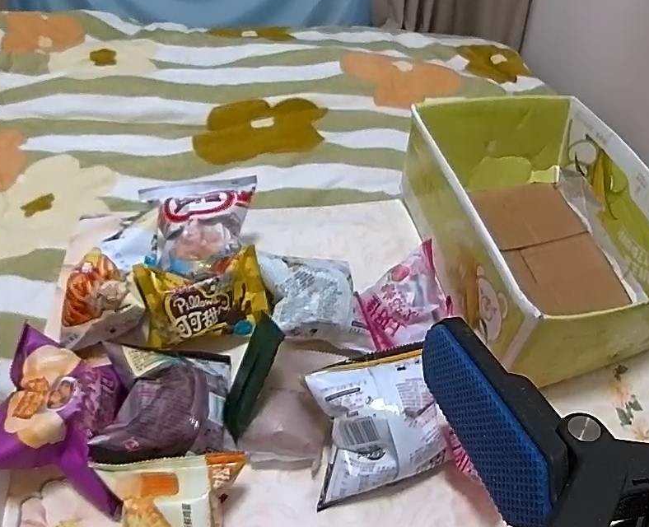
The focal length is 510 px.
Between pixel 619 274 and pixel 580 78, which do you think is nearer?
pixel 619 274

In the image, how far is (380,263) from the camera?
1.821 ft

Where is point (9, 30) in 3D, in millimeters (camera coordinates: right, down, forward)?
(-830, -613, 1059)

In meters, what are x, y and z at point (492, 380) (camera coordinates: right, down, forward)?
(0.036, 0.025, 0.101)

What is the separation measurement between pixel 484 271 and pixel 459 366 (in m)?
0.33

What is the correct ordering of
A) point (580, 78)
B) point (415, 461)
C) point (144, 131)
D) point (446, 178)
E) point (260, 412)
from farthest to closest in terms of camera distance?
1. point (580, 78)
2. point (144, 131)
3. point (446, 178)
4. point (260, 412)
5. point (415, 461)

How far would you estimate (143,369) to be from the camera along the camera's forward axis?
1.178 ft

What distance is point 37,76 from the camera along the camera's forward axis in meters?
1.03

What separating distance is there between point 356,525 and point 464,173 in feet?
1.42

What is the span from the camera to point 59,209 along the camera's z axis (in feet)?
2.65

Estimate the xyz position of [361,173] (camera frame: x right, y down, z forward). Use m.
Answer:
(0.072, -0.166, 0.938)

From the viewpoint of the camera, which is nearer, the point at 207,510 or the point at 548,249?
the point at 207,510

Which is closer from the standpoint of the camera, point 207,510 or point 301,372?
point 207,510

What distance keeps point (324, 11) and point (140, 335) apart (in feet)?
4.98

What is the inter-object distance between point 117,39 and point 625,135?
142.4cm

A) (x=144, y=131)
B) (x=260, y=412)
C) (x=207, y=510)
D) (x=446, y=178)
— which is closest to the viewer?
(x=207, y=510)

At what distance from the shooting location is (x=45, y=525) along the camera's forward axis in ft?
1.04

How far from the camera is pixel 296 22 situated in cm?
163.0

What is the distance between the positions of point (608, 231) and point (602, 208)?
0.03m

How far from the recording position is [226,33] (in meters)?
1.30

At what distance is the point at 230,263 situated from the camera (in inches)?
17.68

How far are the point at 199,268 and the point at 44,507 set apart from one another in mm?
260

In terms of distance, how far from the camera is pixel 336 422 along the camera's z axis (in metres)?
0.36
